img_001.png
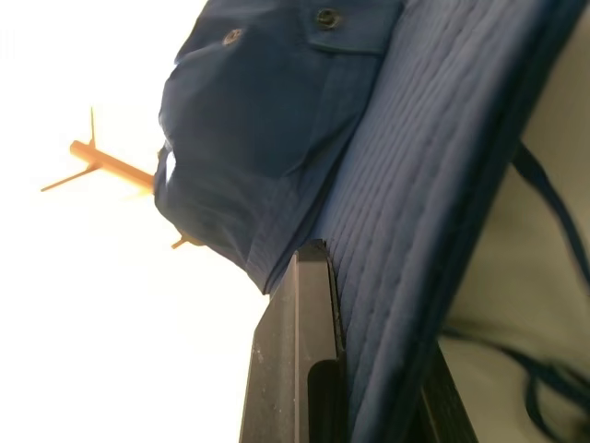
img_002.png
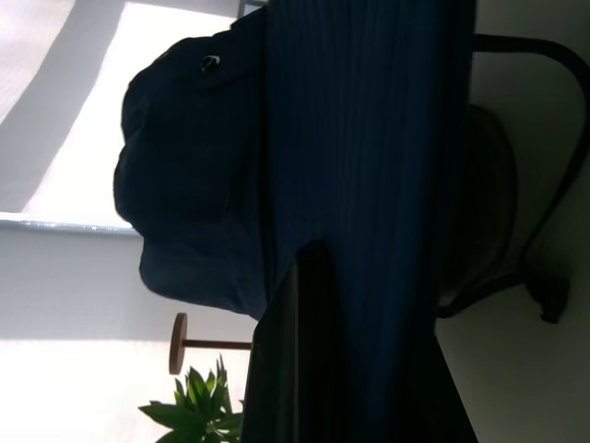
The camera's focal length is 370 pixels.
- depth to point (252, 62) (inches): 7
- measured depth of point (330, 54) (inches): 3
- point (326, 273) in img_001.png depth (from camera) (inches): 3
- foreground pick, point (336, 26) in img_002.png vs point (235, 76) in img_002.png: point (336, 26) in img_002.png
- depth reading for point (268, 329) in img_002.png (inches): 3
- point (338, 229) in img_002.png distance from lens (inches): 3
